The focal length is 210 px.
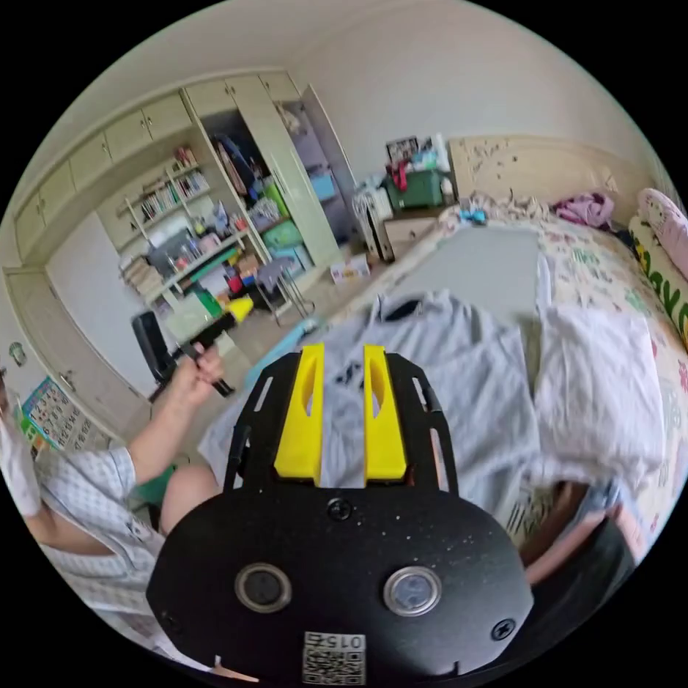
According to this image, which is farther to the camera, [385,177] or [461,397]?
[385,177]

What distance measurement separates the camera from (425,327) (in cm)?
52.9

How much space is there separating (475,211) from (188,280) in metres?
2.61

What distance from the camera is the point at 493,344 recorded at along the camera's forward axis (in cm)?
40.4

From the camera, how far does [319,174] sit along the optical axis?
7.292 feet

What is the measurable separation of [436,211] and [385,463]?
1991 mm

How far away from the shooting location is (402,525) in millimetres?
38

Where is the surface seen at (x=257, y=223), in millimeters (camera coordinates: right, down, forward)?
(-945, -1324, 1939)

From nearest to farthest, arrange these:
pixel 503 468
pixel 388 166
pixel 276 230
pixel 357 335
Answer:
pixel 503 468
pixel 357 335
pixel 388 166
pixel 276 230

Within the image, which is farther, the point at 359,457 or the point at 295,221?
the point at 295,221

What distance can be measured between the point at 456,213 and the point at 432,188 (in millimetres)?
400

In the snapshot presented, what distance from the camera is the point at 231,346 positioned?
2168 millimetres

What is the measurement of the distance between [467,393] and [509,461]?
0.15 m

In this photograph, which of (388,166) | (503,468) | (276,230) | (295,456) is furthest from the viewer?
(276,230)

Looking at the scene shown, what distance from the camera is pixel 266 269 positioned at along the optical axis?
168.0 cm

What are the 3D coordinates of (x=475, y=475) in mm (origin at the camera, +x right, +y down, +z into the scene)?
(205, 200, 240)

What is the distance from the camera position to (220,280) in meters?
2.12

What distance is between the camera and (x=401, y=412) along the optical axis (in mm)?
77

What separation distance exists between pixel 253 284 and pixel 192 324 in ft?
2.64

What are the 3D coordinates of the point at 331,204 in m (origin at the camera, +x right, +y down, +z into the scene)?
(-0.172, -1.956, 2.514)

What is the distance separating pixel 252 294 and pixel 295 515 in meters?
2.67

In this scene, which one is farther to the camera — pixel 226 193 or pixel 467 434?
pixel 226 193

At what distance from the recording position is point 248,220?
5.975ft
